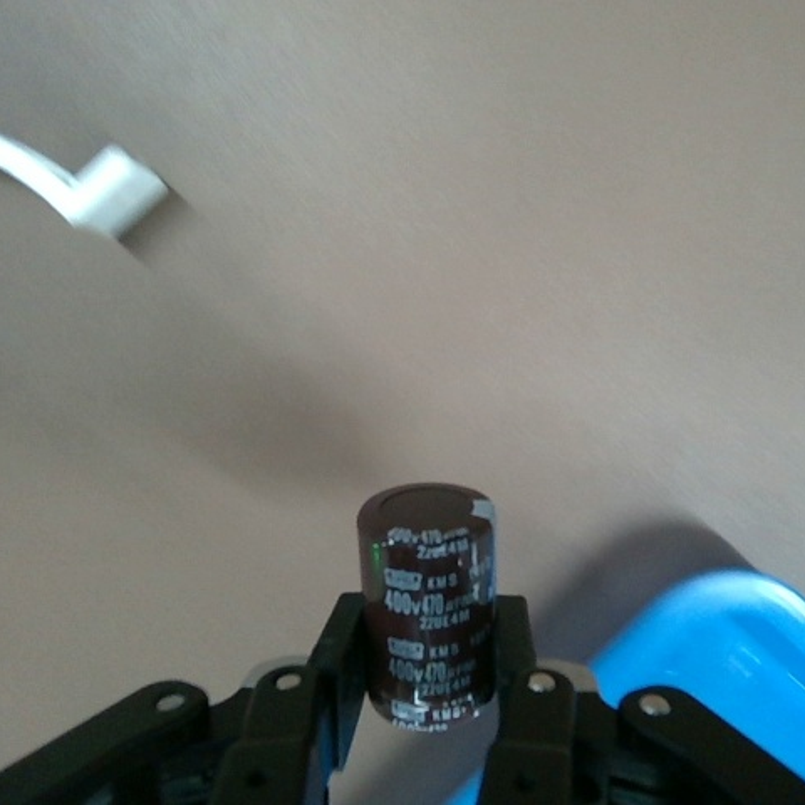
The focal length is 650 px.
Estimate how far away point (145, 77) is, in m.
0.204
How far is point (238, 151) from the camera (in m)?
0.210
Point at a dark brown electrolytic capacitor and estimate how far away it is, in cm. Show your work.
Location: (428, 572)
Opposite edges: (424, 483), (432, 730)
Apparent size = √((432 − 424)² + (730 − 483)²) = 247 px
Physical size ≈ 5.3 cm
Distance = focal length × physical size ÷ apparent size = 650 × 5.3 ÷ 247 = 13.9 cm
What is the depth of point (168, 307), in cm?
21.7
